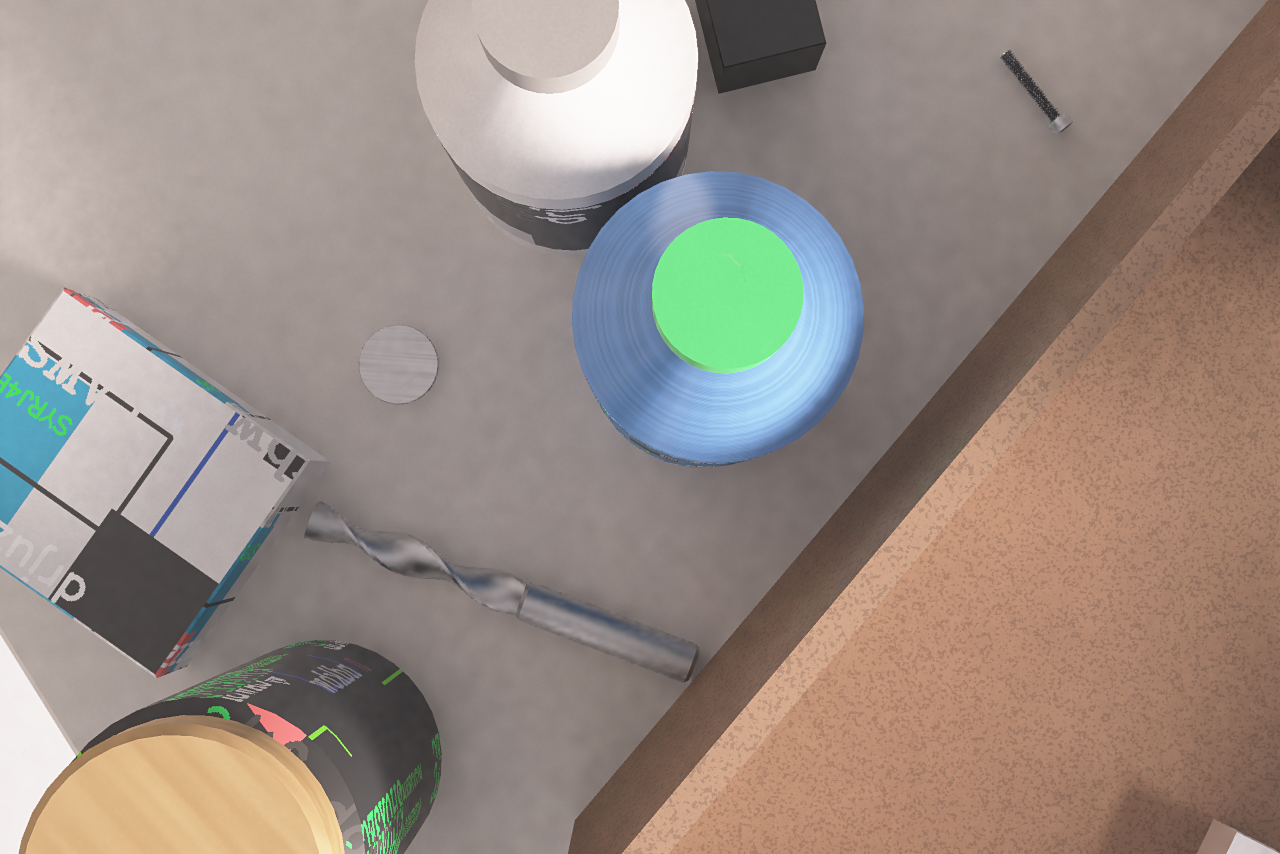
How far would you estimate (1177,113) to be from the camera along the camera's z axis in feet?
1.480

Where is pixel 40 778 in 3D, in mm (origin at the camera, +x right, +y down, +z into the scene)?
(-502, 294, 1352)

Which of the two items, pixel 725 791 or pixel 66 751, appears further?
pixel 66 751

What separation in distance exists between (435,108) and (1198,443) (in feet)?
0.774

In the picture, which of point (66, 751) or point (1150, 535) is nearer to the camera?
point (1150, 535)

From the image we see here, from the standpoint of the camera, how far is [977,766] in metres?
0.453

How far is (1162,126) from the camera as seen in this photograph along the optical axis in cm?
46.0

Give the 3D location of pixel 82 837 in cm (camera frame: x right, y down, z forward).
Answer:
(-10.6, 7.8, 30.7)

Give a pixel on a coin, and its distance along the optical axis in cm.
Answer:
(398, 364), 45.9 cm

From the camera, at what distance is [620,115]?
13.98 inches

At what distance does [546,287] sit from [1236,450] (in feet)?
0.658

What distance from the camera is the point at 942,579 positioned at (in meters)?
0.455

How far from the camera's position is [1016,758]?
1.486 feet

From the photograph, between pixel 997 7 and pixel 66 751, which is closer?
pixel 997 7

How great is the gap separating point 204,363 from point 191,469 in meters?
0.043

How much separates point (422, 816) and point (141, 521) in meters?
0.108

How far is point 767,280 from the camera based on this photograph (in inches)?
12.57

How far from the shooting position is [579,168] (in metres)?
0.362
